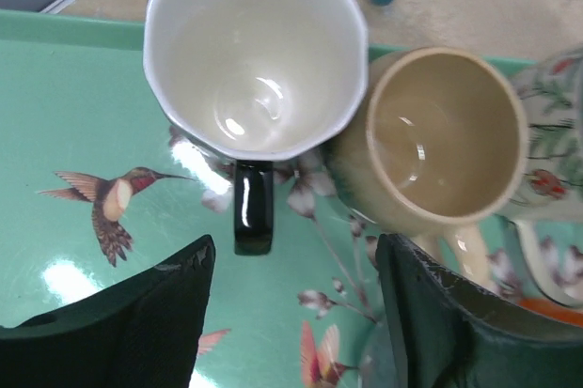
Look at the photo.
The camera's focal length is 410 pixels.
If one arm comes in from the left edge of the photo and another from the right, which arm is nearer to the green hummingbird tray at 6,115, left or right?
left
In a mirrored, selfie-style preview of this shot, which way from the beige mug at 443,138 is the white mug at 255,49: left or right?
right
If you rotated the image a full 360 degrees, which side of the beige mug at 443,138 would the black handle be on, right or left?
left
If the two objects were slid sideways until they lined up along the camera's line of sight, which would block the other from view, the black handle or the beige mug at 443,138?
the black handle
